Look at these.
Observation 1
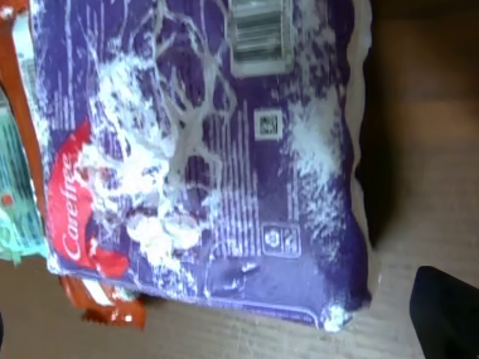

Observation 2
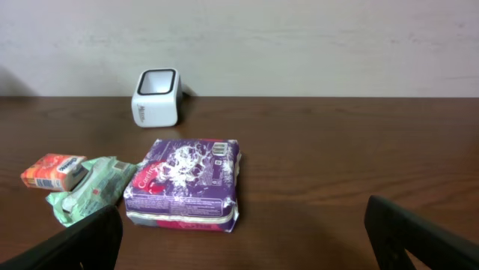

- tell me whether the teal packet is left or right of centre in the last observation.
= left
